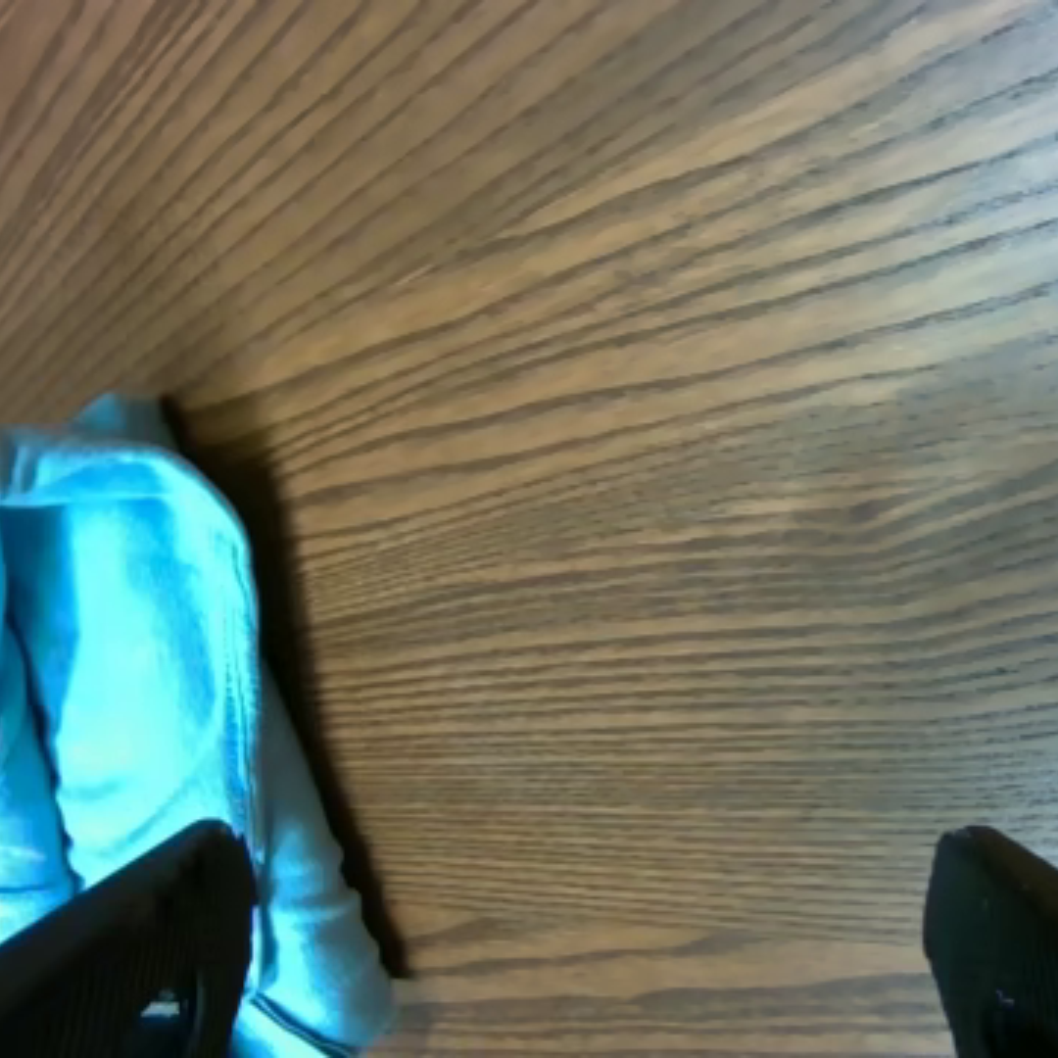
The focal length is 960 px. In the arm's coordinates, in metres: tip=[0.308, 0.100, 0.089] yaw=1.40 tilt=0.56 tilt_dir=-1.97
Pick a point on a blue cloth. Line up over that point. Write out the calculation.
Blue cloth: pixel (45, 548)
Where the gripper would land: (873, 574)
Offset right in the picture ~ -0.216 m
Offset up in the picture ~ -0.024 m, ignoring height (the point only appears above the landing spot because of the viewpoint)
Picture right, in the arm's axes = (cos(yaw), sin(yaw)) = (cos(1.40), sin(1.40)) = (0.170, 0.985)
Picture up, in the arm's axes = (-sin(yaw), cos(yaw)) = (-0.985, 0.170)
Move = offset right * picture right + offset up * picture up = -0.216 * (0.170, 0.985) + (-0.024) * (-0.985, 0.170) = (-0.013, -0.217) m
Target = tip + move = (0.308, 0.100) + (-0.013, -0.217) = (0.295, -0.117) m
Length of the move = sqrt((-0.013)**2 + (-0.217)**2) = 0.217 m
Lined up before the move (within 0.02 m)? 0.217 >= 0.02, so no
